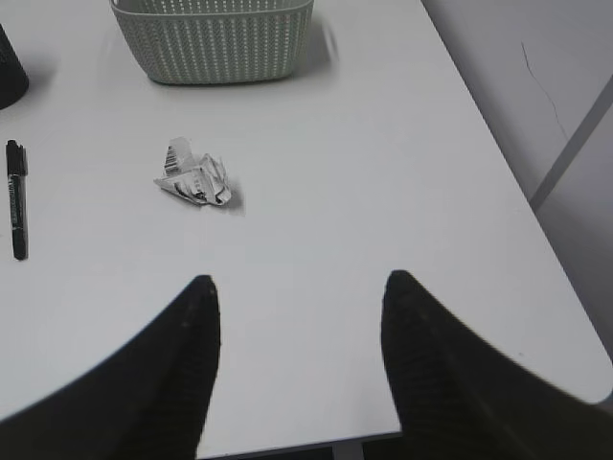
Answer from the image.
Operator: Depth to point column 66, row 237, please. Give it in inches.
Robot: Around 15.7 in.
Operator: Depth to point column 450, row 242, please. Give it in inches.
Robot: Around 16.1 in.
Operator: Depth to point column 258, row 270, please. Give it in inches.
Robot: Around 15.2 in.
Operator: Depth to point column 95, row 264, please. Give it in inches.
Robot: Around 15.1 in.
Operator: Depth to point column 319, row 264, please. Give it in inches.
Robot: Around 15.4 in.
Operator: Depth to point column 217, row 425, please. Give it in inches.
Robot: Around 12.4 in.
